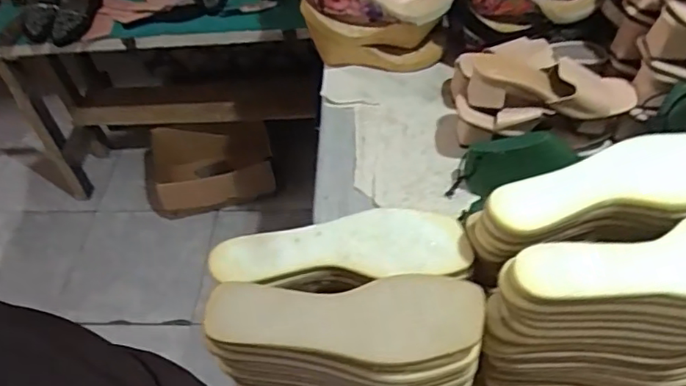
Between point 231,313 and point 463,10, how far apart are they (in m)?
0.68

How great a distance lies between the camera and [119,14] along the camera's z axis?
139.0 centimetres

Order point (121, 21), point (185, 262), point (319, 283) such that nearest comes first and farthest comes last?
point (319, 283) < point (121, 21) < point (185, 262)

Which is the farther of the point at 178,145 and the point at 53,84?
the point at 178,145

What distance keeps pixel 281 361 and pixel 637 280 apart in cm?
29.9

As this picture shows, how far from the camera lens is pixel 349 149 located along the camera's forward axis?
0.90 metres

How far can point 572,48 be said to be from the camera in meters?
0.94

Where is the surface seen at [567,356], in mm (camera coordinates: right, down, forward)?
(205, 149, 528)

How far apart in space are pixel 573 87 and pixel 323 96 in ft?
1.27

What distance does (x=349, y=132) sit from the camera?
3.075 feet

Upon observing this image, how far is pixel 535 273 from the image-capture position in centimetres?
47.0

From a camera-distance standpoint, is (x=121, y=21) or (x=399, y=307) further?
(x=121, y=21)

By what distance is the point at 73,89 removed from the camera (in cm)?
178.1

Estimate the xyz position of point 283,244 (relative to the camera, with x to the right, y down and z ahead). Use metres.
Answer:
(-0.056, 0.049, 0.550)

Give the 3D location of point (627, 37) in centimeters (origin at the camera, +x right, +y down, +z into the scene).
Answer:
(41.8, -22.9, 85.0)

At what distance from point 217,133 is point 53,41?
0.58 metres

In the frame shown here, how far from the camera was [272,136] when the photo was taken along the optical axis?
178.1 cm

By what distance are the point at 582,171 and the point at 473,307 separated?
161 mm

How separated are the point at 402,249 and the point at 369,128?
1.366 feet

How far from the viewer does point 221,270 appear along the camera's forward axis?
1.756 ft

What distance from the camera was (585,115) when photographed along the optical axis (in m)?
0.77

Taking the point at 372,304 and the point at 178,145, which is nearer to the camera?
the point at 372,304

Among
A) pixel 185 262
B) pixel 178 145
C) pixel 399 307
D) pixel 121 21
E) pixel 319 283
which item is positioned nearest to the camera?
pixel 399 307
